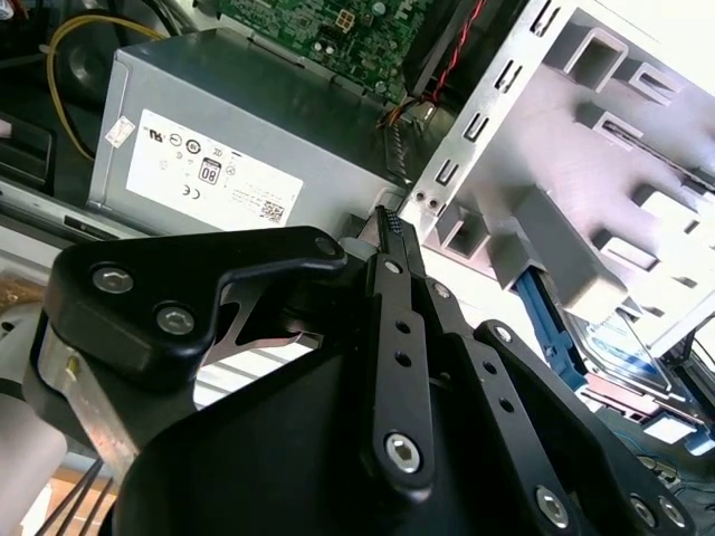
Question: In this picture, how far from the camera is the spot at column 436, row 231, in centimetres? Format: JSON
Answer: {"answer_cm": 39.5}

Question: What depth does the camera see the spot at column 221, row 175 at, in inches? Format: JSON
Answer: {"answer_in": 8.2}

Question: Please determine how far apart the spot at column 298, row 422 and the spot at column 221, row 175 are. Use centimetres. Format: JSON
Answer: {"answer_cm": 16.4}

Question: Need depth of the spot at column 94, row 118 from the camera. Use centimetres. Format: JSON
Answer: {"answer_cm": 33.3}

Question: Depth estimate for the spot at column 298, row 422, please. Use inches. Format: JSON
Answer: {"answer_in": 2.7}

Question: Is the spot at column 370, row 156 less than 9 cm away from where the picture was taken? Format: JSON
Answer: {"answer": false}

